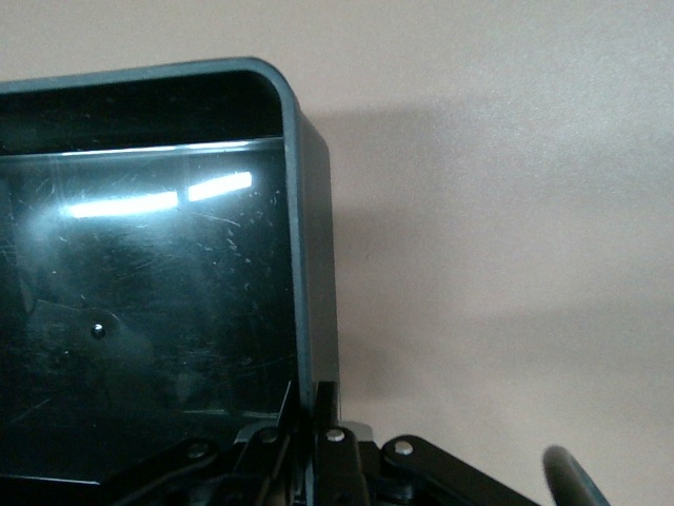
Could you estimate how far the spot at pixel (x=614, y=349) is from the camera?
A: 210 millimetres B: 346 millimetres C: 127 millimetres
A
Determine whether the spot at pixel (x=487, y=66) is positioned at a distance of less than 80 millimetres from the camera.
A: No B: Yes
A
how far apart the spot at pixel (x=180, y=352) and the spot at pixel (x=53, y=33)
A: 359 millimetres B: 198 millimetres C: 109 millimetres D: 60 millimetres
B
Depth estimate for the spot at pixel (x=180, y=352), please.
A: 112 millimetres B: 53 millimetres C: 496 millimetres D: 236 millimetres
D
